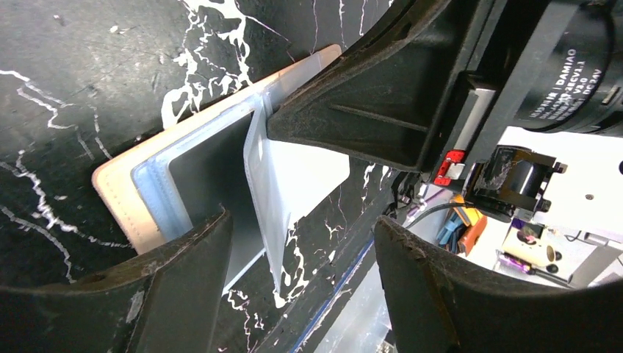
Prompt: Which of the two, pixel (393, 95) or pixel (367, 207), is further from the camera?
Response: Pixel (367, 207) is the farther one.

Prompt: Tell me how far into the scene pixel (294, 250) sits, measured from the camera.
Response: It's 252 mm away.

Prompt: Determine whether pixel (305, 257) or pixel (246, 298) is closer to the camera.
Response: Pixel (246, 298) is in front.

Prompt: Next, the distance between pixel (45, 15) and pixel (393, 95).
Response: Somewhere around 130 mm.

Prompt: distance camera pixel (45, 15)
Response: 90 mm from the camera.

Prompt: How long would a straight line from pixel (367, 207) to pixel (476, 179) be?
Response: My estimate is 155 mm.

